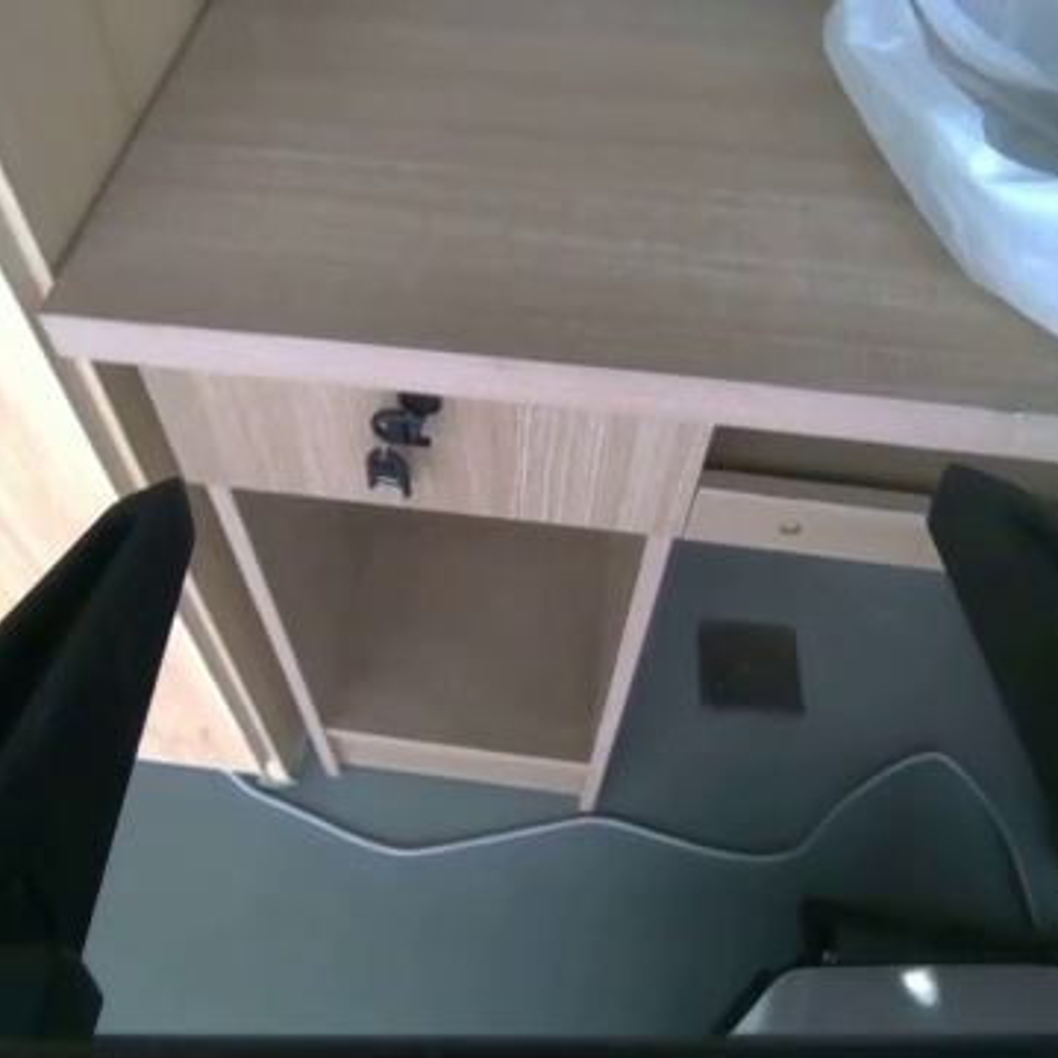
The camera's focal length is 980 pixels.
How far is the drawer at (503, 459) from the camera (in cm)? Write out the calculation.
True size ≈ 27.9 cm
Edges: (166, 424), (695, 480)
Apparent size = √((695 − 166)² + (480 − 424)²) = 532 px
Distance = focal length × true size / apparent size = 980 × 27.9 / 532 = 51.4 cm
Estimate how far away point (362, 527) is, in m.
0.993
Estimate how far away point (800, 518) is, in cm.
51.5
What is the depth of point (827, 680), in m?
1.096
